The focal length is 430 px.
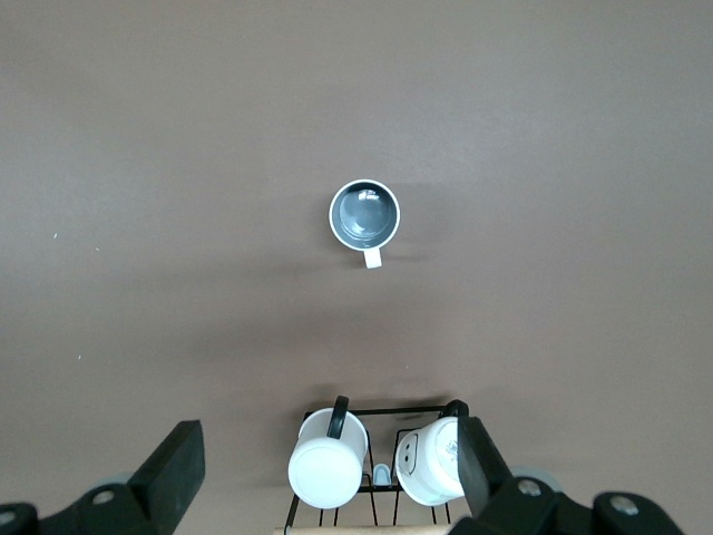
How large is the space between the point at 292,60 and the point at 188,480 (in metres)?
0.547

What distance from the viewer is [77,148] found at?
59.5 centimetres

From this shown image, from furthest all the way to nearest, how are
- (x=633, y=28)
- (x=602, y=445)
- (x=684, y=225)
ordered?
(x=602, y=445)
(x=684, y=225)
(x=633, y=28)

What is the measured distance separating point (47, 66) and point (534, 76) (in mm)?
648

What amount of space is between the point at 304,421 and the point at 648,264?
51.9cm

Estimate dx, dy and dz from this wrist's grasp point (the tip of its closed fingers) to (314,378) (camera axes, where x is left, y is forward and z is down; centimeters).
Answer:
(5.5, 47.6, 10.2)

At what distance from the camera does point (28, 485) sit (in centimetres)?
69.2

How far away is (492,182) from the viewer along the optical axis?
57.9cm

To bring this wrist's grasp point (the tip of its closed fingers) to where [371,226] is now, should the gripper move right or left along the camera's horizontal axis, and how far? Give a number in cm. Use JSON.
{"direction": "right", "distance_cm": 2.7}

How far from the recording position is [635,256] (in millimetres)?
588

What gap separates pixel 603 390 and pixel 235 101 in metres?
0.659

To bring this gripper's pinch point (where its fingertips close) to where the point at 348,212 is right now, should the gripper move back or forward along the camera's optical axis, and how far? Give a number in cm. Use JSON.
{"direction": "forward", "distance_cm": 41.9}

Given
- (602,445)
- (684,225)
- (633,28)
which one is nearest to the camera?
(633,28)

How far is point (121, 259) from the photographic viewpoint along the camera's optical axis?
62.1 centimetres

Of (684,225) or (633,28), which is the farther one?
(684,225)

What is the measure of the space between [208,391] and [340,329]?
0.738 feet

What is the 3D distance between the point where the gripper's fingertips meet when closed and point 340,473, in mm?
381

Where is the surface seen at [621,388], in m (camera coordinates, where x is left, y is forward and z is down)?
(-0.380, 0.621, 0.173)

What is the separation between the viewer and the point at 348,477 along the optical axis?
1.644ft

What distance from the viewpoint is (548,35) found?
21.41 inches

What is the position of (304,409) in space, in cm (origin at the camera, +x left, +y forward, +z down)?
(8.2, 64.9, 21.2)

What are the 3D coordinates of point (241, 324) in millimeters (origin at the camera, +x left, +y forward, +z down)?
(173, 630, 81)

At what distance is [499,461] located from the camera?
0.391 feet

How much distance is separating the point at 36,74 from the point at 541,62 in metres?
0.674

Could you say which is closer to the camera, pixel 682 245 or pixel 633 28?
pixel 633 28

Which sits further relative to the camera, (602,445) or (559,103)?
(602,445)

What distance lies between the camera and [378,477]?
1.682 feet
